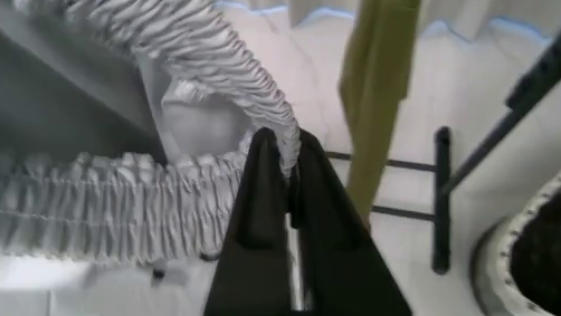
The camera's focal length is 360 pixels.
**Looking at this photo, what's the depth of point 484,38?
[a] 56.1 centimeters [b] 123.1 centimeters**
b

**Of the two, point 533,269 and point 300,107, which is closest to the camera?
[a] point 533,269 [b] point 300,107**
a

**how much farther is point 307,6 compared to point 473,210
[a] 9.0 centimeters [b] 16.3 centimeters [c] 29.7 centimeters [d] 4.9 centimeters**
c

**Give the depth of point 445,133 relative to the camera.
[a] 158.8 centimeters [b] 236.0 centimeters [c] 106.8 centimeters**
c

**depth from camera for point 447,224
[a] 214.0 centimeters [b] 97.8 centimeters [c] 468.2 centimeters [d] 1024.3 centimeters**
b

**Point 533,269 from point 300,107, distance?
[a] 442.1 centimeters [b] 245.9 centimeters [c] 136.7 centimeters [d] 76.1 centimeters**
d

